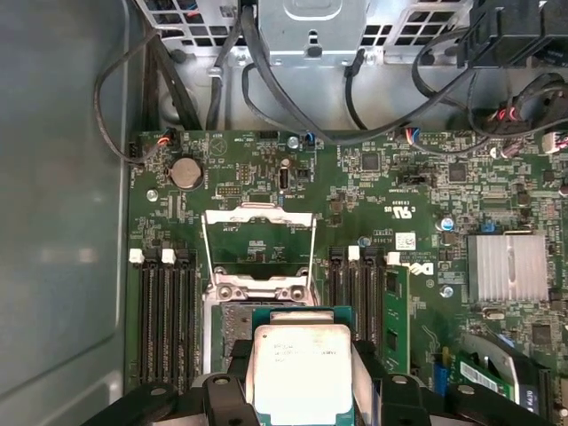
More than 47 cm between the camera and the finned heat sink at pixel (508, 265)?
nope
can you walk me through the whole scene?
A black gripper at the bottom is holding a processor with a metal lid over a green circuit board. The board sits in a metal chassis with memory slots on both sides of an open CPU socket, a silver finned heat sink on the right and a coin cell at upper left. Dark cables run across the top, and a plain grey metal panel fills the left side.
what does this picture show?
A gripper holding a processor near the open socket of a green motherboard inside a metal chassis.
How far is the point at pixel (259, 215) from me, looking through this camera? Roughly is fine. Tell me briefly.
Looks like 23 cm.
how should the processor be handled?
Keep hold of it by its edges and don't touch the contacts underneath.
